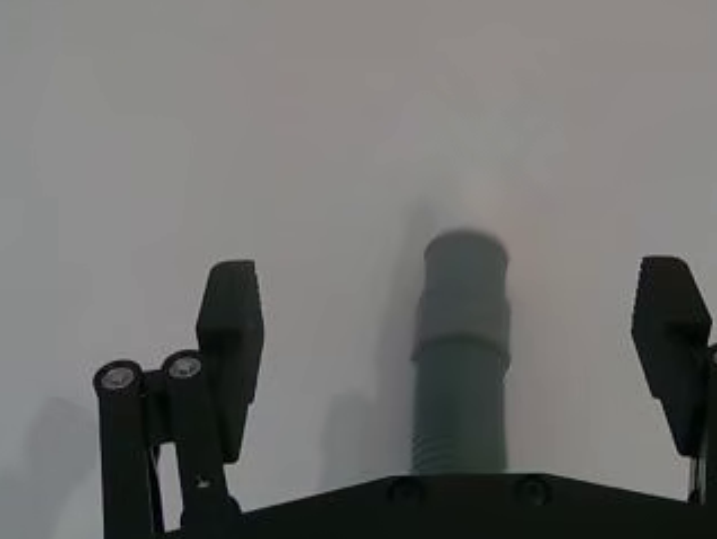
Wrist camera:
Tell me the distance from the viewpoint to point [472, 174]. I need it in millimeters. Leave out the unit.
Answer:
349
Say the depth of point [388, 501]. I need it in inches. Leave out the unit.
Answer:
4.7
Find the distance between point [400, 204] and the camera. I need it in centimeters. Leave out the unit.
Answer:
33.8
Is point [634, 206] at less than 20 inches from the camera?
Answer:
yes
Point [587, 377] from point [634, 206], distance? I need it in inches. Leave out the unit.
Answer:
3.4
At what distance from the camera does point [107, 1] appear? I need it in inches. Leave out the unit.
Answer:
15.8
